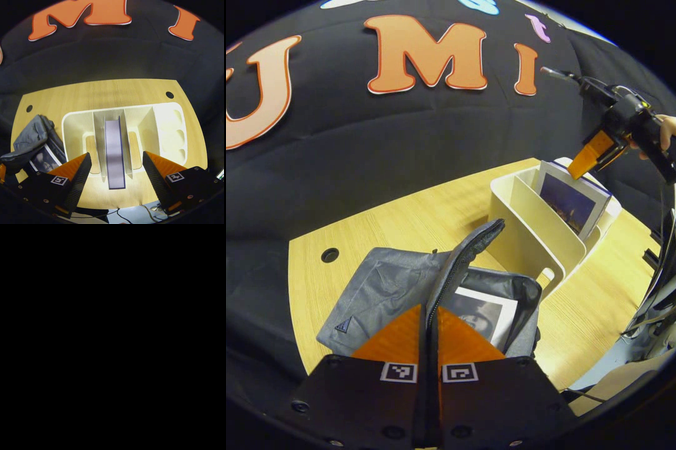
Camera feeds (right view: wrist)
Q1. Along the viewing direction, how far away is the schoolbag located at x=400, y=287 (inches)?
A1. 15.4 in

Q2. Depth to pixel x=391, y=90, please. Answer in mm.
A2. 384 mm

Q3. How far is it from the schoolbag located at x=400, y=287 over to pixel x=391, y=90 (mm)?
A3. 544 mm

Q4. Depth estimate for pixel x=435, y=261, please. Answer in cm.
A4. 44.5 cm

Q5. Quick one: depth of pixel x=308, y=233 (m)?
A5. 0.562 m

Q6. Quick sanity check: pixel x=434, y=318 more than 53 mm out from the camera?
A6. Yes

